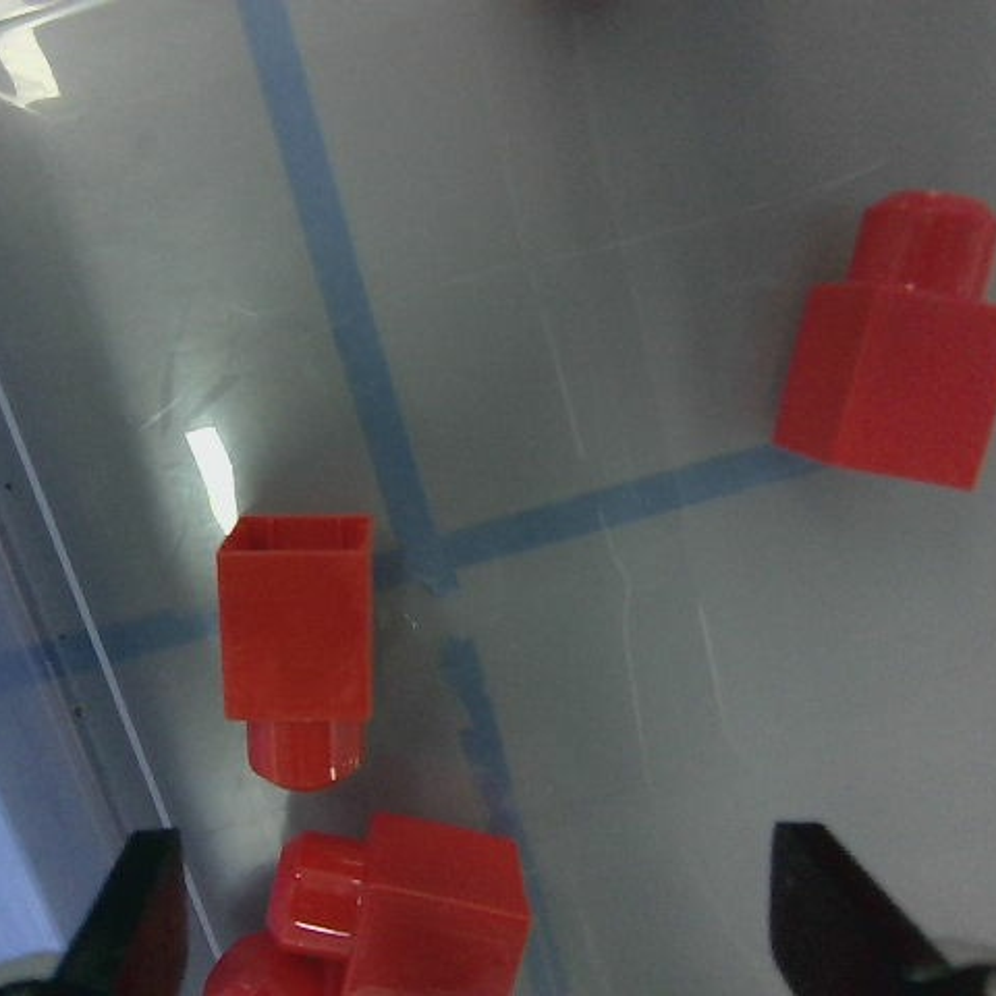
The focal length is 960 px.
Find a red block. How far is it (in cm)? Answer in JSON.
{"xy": [401, 903], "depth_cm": 21.1}
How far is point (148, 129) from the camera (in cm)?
20.8
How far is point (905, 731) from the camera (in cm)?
24.2
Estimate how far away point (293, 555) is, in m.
0.191
